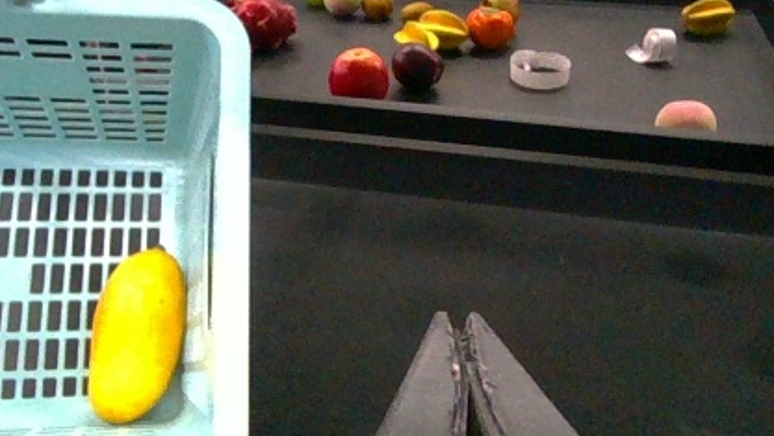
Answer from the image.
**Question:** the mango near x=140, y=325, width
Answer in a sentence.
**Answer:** It measures about 0.061 m.

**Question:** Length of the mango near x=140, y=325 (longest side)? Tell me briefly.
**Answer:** 0.119 m.

